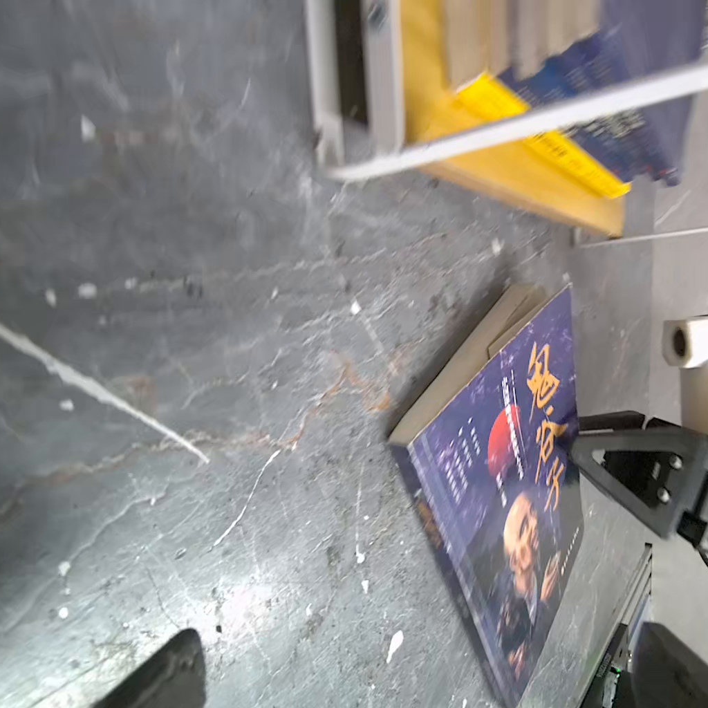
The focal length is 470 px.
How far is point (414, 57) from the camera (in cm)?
14.7
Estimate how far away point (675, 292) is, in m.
0.724
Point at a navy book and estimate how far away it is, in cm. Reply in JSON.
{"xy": [480, 442], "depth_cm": 23.6}
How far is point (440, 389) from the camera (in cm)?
22.0
